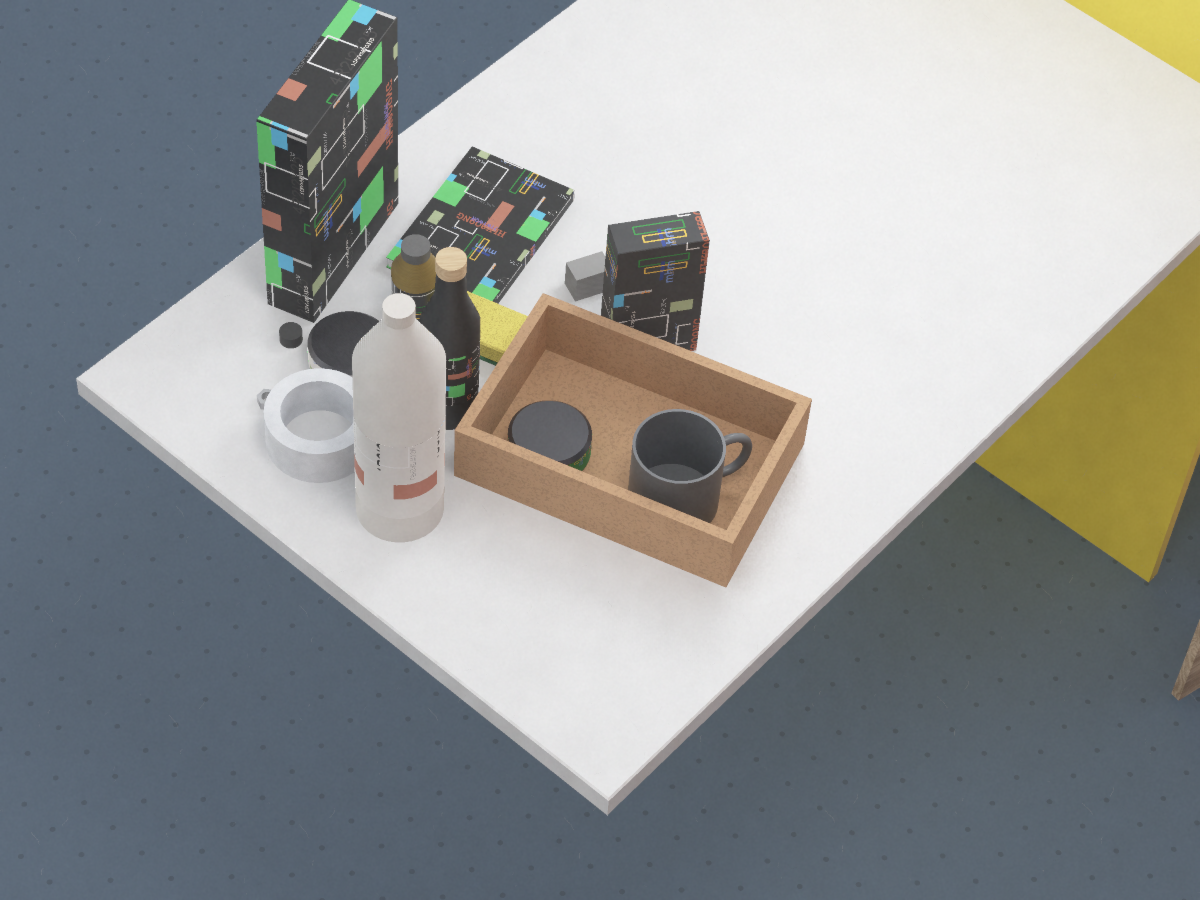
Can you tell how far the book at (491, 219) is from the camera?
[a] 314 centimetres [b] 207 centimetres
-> a
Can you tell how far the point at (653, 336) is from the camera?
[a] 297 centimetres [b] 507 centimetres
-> a
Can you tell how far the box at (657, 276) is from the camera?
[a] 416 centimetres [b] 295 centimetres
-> b
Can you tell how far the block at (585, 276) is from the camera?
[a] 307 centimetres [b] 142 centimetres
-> a
